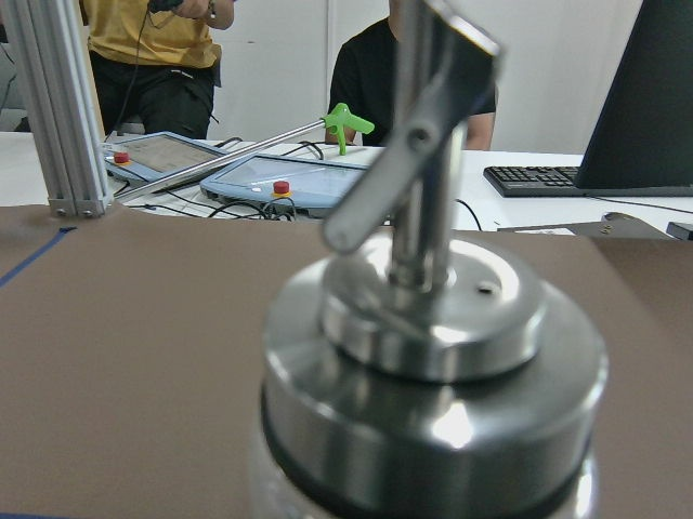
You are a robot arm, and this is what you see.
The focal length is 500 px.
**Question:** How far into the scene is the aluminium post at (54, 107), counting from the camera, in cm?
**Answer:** It's roughly 53.7 cm from the lens.

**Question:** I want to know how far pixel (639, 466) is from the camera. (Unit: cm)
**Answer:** Around 31.1 cm.

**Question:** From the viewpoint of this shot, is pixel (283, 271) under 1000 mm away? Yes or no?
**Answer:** Yes

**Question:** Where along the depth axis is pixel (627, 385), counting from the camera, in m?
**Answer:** 0.376 m from the camera.

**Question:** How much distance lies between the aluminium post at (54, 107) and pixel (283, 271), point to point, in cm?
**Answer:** approx 30.7 cm

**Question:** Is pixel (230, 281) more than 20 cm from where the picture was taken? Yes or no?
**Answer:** Yes

